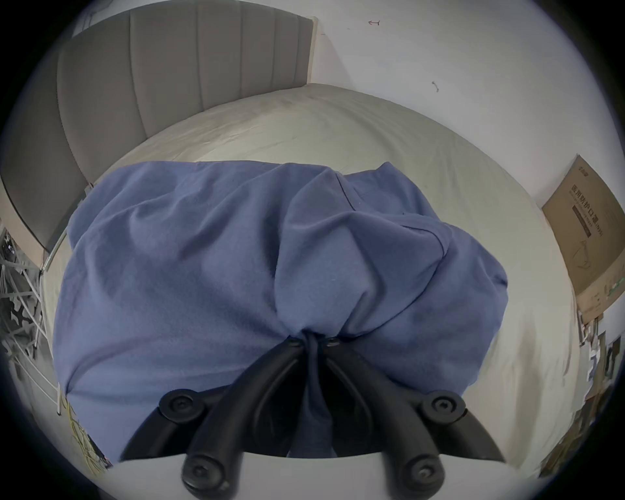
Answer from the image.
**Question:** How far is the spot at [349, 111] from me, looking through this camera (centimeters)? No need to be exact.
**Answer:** 35 centimeters

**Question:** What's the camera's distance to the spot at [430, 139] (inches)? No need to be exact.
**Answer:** 14 inches

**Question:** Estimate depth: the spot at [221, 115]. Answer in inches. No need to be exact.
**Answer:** 11 inches

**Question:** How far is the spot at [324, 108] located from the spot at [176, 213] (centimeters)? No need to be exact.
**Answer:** 38 centimeters

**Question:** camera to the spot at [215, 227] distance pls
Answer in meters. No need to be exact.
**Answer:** 0.12 meters

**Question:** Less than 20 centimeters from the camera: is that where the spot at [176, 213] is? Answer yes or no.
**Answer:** Yes

